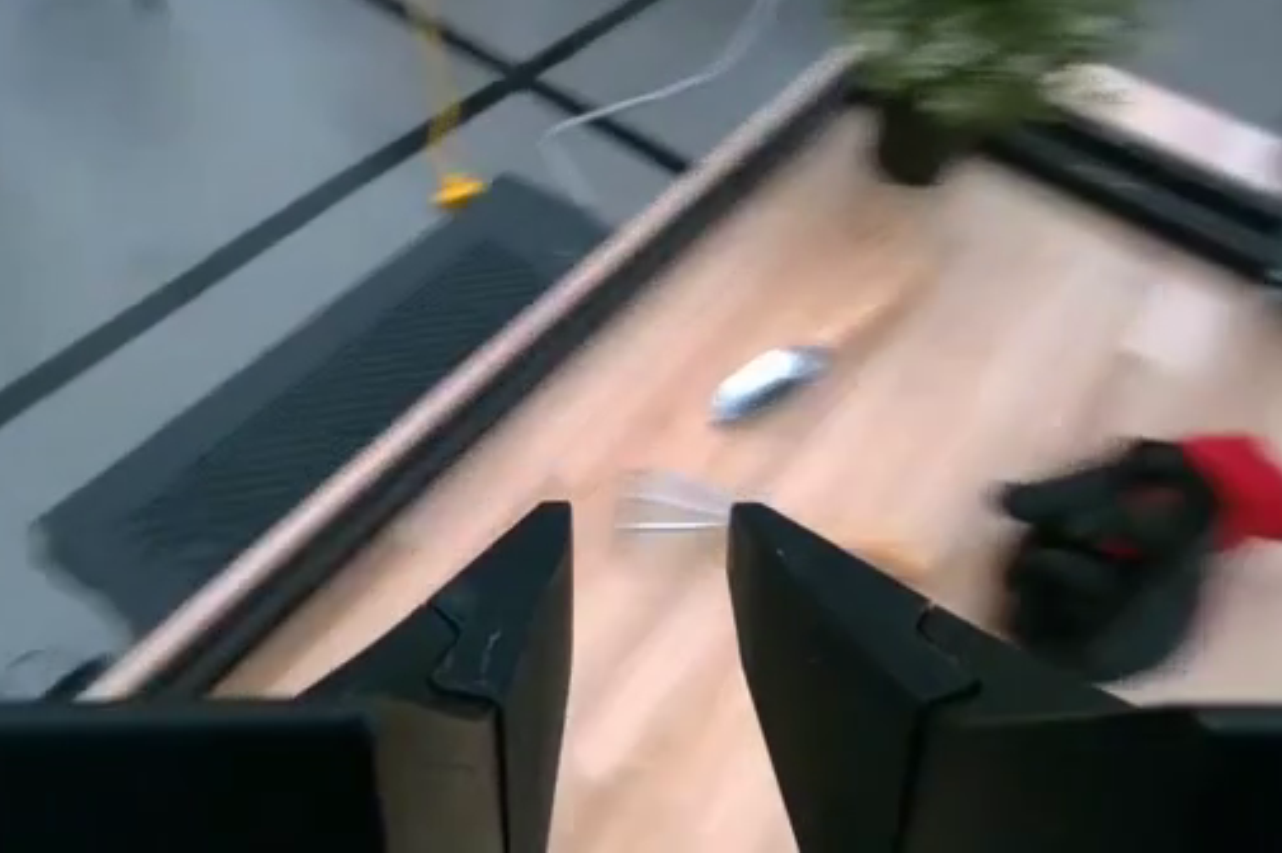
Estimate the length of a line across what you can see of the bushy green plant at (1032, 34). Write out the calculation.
Physical span: about 15.4 cm
Edges: (851, 34), (1133, 34)
Apparent span = 1133 - 851 = 282 px
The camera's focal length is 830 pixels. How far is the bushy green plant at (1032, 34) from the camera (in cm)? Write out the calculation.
Distance = focal length * physical span / apparent span = 830 * 15.4 / 282 = 45.3 cm
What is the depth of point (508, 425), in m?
0.448
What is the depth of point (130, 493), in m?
0.593
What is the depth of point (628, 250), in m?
0.510
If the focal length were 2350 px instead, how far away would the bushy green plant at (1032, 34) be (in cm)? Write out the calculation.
Distance = focal length * physical span / apparent span = 2350 * 15.4 / 282 = 128.3 cm
